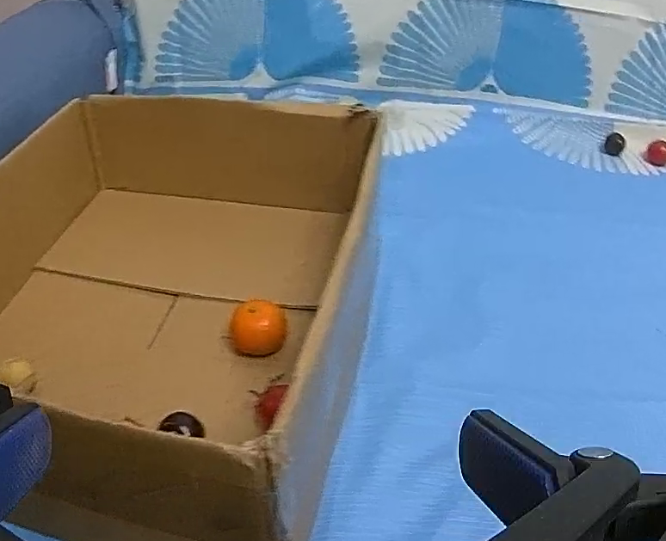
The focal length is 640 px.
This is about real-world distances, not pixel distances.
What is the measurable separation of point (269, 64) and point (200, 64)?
0.310 feet

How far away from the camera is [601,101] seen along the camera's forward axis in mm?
764

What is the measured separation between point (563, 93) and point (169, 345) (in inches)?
23.36

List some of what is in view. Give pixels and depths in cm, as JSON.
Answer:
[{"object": "blue-sheeted bed", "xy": [648, 304], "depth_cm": 50.1}]

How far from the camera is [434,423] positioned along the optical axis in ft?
1.374

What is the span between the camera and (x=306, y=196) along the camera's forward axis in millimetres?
571

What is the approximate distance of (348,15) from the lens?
764mm

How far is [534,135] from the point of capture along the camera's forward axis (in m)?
0.728

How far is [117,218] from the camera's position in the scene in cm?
56.6

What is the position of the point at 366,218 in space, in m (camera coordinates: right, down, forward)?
(0.022, -0.033, 0.409)

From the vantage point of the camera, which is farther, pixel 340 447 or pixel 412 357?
pixel 412 357

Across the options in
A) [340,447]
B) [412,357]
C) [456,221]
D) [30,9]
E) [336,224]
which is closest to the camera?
[340,447]

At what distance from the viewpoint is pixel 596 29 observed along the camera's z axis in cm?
72.4

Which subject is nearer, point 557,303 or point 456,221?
point 557,303

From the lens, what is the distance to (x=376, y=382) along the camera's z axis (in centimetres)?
45.2

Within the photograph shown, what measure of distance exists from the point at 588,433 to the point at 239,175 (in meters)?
0.365

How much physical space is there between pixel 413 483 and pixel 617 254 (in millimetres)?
314

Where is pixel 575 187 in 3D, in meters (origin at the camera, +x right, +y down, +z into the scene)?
(0.257, -0.085, 0.645)
